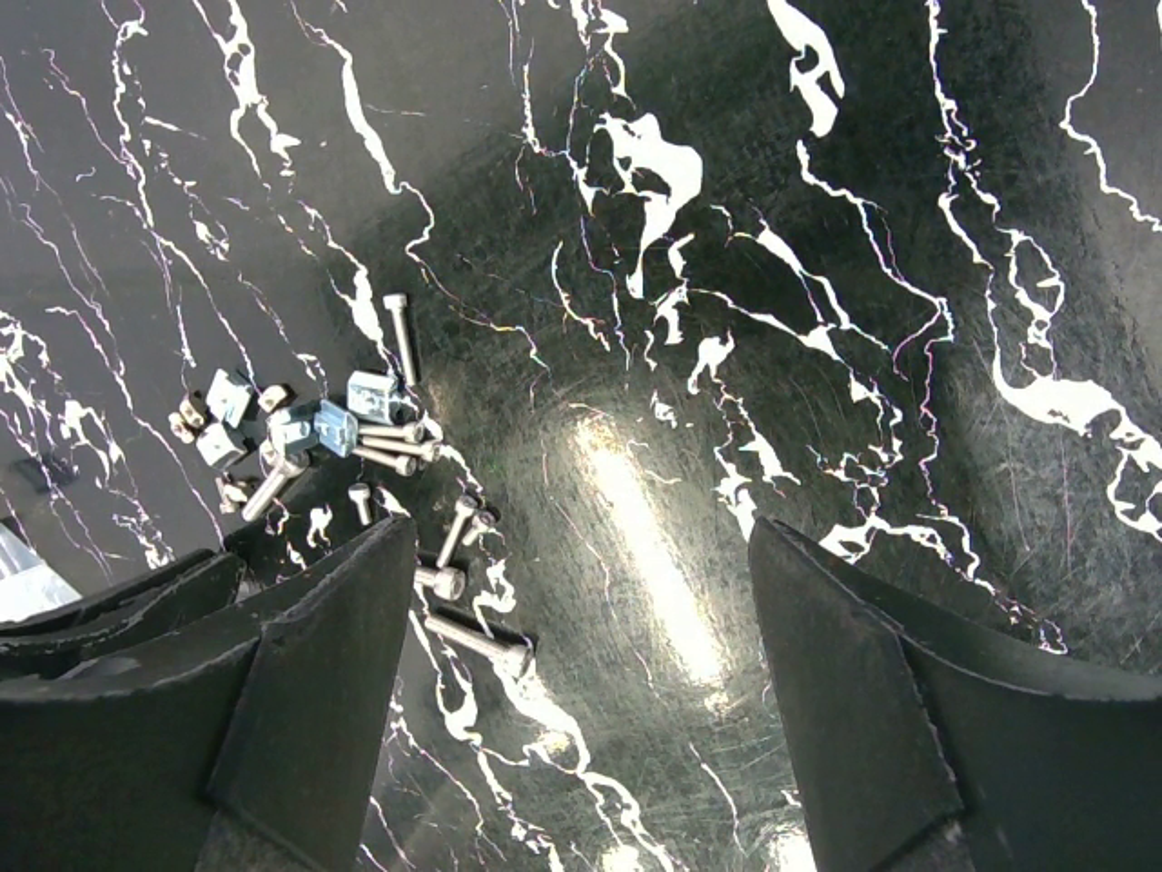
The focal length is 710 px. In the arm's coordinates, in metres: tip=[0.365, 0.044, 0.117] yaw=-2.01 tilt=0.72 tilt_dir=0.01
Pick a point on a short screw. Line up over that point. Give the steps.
Short screw: at (511, 654)
Going straight down, the gripper lands at: (693, 433)
Offset right in the picture ≈ -0.072 m
Offset up in the picture ≈ -0.096 m
Picture right, in the arm's axes = (cos(yaw), sin(yaw)) = (cos(-2.01), sin(-2.01)) = (-0.425, -0.905)
Picture up, in the arm's axes = (-sin(yaw), cos(yaw)) = (0.905, -0.425)
Move = offset right × picture right + offset up × picture up = -0.072 × (-0.425, -0.905) + (-0.096) × (0.905, -0.425) = (-0.056, 0.106) m
Target = tip + move = (0.365, 0.044) + (-0.056, 0.106) = (0.309, 0.150) m
Length of the move = √((-0.056)² + 0.106²) = 0.120 m
Lined up to begin with (within 0.02 m)? 0.120 ≥ 0.02, so no
